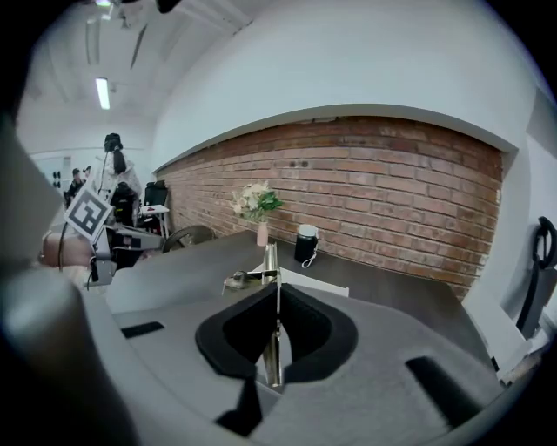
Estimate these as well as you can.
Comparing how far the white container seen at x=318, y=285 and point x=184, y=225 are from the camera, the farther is point x=184, y=225.
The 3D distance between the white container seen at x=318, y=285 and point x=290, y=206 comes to 0.493 metres.
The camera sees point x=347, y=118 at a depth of 0.494 metres.
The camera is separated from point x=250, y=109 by 0.615 metres.
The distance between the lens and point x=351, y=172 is 0.538 metres.
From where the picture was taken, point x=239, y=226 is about 0.989 metres away.
